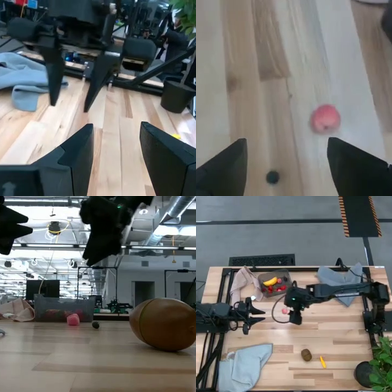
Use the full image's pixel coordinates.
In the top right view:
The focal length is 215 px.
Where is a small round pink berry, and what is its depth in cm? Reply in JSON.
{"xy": [325, 118], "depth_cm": 23.1}
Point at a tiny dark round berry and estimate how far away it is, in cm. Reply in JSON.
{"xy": [272, 177], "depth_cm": 23.8}
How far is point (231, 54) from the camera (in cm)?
28.1
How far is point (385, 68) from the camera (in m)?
0.259
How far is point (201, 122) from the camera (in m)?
0.265
